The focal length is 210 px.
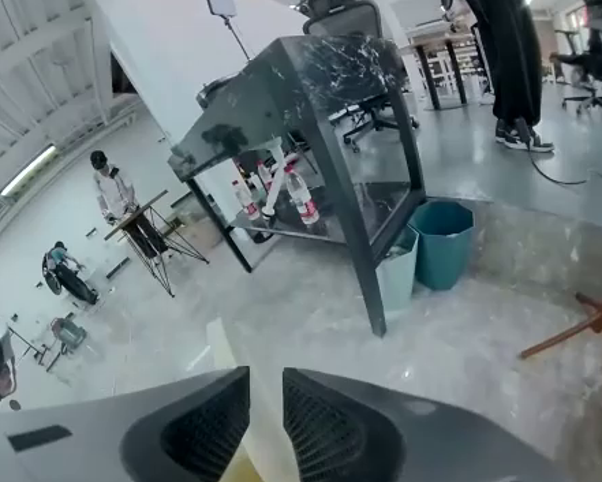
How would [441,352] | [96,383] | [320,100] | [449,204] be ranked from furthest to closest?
[96,383]
[449,204]
[441,352]
[320,100]

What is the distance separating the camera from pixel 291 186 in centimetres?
74.6

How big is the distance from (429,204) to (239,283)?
3.795 ft

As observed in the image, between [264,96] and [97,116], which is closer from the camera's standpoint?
[264,96]

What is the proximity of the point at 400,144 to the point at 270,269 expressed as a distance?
131.8cm

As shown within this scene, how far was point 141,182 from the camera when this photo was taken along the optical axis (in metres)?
3.720

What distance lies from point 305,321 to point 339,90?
2.762ft

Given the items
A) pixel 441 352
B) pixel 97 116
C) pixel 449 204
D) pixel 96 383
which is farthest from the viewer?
pixel 97 116

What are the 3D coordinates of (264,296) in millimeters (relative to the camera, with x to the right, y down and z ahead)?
(-206, 319, 1127)

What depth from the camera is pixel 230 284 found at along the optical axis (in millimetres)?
1359

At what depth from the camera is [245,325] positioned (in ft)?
3.255

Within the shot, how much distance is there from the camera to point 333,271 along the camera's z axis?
109.5cm

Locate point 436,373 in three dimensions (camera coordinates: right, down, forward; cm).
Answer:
(44.9, 39.7, 53.3)

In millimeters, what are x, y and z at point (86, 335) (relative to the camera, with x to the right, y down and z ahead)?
(-2857, 1201, 1661)

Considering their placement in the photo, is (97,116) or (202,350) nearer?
(202,350)

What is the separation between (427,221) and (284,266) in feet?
2.720

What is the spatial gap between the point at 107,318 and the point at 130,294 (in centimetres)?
45.5

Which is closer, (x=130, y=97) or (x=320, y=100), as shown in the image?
(x=320, y=100)

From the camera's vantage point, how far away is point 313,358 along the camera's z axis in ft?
2.394

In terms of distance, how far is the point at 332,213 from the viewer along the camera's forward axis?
0.799 metres

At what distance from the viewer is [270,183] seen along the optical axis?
1314 millimetres

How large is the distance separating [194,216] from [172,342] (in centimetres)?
177.5

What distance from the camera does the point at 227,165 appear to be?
1675mm
